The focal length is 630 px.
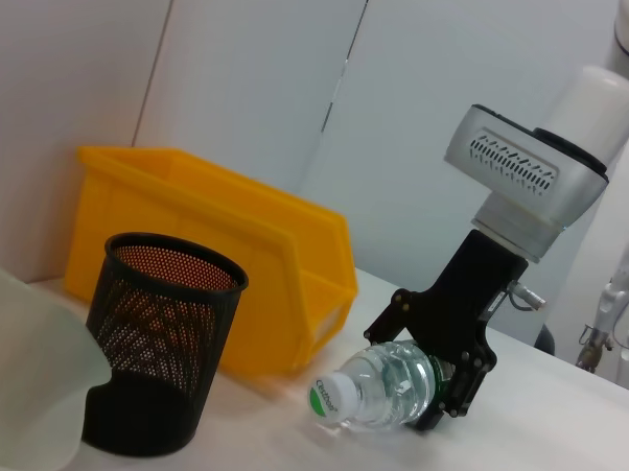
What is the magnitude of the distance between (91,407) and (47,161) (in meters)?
0.210

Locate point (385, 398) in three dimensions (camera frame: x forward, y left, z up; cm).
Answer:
(45.0, -5.0, -11.5)

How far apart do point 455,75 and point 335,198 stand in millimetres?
236

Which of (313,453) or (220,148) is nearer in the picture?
(313,453)

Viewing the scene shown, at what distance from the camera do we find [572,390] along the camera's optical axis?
2.282 feet

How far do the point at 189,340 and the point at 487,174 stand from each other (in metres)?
0.235

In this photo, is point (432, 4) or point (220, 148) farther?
point (432, 4)

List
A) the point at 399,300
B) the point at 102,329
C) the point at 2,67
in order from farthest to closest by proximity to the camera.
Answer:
the point at 399,300 > the point at 2,67 > the point at 102,329

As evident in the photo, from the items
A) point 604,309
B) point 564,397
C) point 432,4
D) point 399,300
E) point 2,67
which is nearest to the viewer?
point 2,67

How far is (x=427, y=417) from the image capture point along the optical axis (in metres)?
0.485

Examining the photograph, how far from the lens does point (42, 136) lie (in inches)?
18.06

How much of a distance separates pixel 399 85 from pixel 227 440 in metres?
0.607

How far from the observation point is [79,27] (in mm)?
449

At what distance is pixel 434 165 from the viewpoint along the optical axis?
882mm

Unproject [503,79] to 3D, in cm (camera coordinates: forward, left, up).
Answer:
(83.9, -24.6, 20.4)

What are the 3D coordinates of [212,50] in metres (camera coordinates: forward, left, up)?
(0.604, 0.097, 0.176)

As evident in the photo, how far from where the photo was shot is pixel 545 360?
2.507 ft

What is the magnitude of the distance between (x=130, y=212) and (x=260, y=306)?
122 millimetres

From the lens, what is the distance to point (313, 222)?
55.8cm

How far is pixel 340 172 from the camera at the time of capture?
3.017 feet

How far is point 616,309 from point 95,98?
198.0 centimetres

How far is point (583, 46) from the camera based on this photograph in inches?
31.87

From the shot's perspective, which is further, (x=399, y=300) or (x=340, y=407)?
(x=399, y=300)
